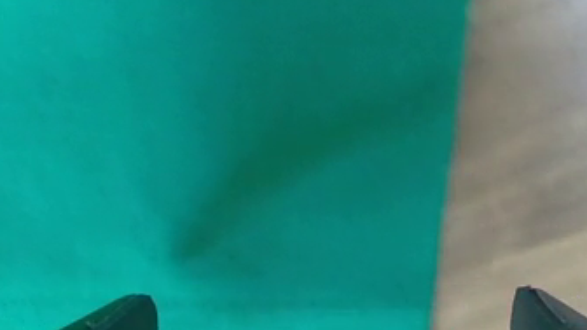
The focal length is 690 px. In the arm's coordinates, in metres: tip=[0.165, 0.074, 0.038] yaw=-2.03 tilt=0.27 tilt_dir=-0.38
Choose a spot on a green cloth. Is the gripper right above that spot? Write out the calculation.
Green cloth: pixel (130, 44)
Where the gripper would land: (336, 254)
Error right in the picture ~ -0.037 m
Error up in the picture ~ 0.054 m
Picture right, in the arm's axes = (cos(yaw), sin(yaw)) = (cos(-2.03), sin(-2.03)) = (-0.443, -0.896)
Picture up, in the arm's axes = (-sin(yaw), cos(yaw)) = (0.896, -0.443)
Move = error right * picture right + error up * picture up = -0.037 * (-0.443, -0.896) + 0.054 * (0.896, -0.443) = (0.065, 0.009) m
New position = tip + move = (0.165, 0.074) + (0.065, 0.009) = (0.230, 0.083) m
Distance to move = sqrt(0.065**2 + 0.009**2) = 0.066 m
Lined up (within 0.02 m)? 0.066 >= 0.02, so no
